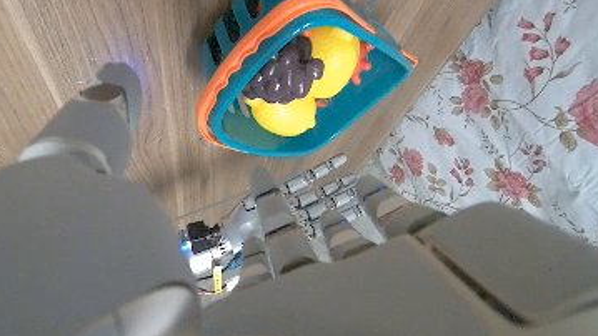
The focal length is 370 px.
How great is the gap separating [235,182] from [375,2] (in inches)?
15.39

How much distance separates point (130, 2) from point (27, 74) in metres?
0.108

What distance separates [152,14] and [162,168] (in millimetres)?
268

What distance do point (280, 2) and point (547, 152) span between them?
0.562 meters

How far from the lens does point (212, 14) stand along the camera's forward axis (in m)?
0.345

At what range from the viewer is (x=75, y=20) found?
27.7 centimetres

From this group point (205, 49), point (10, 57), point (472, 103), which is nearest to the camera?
point (10, 57)

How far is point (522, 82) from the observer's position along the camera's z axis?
647 mm

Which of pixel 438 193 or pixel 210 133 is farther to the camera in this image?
pixel 438 193

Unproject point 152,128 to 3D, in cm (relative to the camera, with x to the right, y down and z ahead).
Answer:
(-18.5, -4.5, 44.2)

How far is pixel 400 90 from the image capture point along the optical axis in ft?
2.374

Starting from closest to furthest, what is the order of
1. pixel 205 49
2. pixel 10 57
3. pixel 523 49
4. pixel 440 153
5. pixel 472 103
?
pixel 10 57
pixel 205 49
pixel 523 49
pixel 472 103
pixel 440 153

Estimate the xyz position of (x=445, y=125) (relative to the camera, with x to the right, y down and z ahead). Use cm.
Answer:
(29.1, -7.9, 80.5)

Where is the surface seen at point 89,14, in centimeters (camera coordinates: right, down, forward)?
(-17.0, -11.4, 27.9)

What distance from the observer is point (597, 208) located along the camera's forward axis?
2.032 feet

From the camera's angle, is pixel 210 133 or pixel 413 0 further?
pixel 413 0

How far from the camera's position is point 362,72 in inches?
18.15

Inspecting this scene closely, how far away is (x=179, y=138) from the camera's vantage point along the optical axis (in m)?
0.491

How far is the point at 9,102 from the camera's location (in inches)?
11.93

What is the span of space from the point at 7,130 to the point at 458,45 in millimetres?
679

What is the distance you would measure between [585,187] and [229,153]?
54.6 cm

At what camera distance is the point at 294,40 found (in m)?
0.306

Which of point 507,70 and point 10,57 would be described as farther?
point 507,70
